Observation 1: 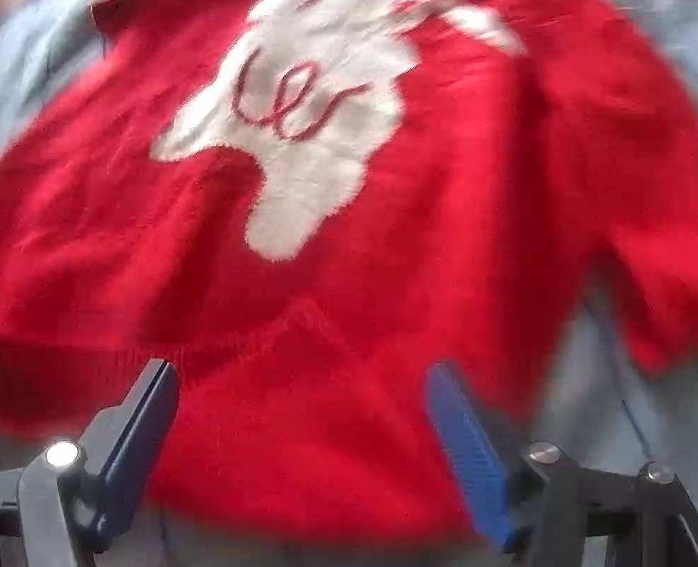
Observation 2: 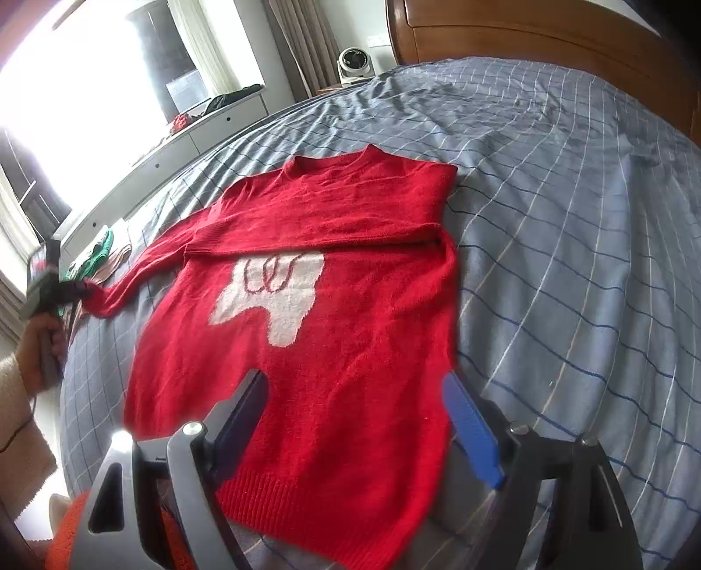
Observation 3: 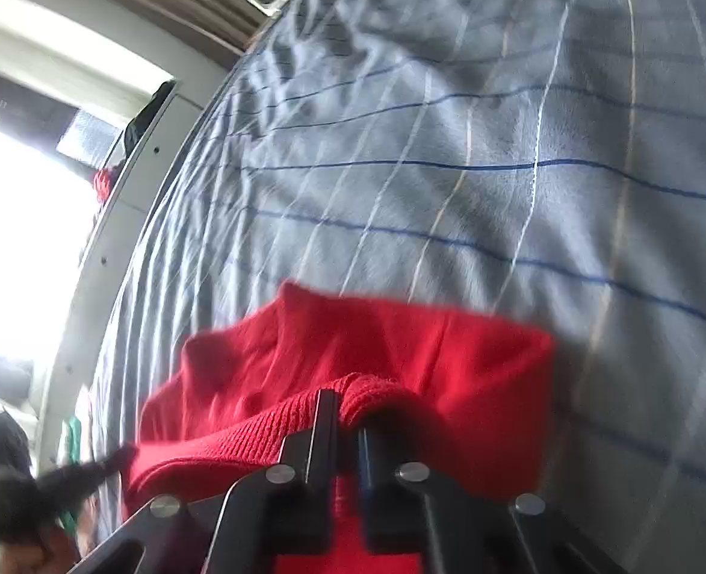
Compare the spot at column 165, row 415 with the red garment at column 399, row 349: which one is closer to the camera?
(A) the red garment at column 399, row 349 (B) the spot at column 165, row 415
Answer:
(A) the red garment at column 399, row 349
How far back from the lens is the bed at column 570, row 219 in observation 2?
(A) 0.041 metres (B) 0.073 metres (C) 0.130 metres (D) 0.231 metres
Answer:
(D) 0.231 metres
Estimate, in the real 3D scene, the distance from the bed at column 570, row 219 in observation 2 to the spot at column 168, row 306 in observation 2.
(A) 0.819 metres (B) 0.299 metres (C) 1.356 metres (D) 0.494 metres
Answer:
(D) 0.494 metres
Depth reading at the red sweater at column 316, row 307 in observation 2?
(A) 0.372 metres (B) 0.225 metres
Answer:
(B) 0.225 metres
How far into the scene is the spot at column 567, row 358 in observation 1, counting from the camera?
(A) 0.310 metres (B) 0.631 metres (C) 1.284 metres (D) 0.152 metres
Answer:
(D) 0.152 metres
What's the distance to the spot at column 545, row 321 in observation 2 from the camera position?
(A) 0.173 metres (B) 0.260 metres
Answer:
(A) 0.173 metres
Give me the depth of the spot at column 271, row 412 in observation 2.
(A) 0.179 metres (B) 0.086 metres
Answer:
(A) 0.179 metres
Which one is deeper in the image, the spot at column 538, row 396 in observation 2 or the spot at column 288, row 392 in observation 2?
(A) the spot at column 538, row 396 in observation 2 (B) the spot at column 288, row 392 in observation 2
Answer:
(B) the spot at column 288, row 392 in observation 2
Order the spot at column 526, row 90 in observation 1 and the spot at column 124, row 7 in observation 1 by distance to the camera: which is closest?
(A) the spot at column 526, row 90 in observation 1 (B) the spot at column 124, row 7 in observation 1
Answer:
(A) the spot at column 526, row 90 in observation 1
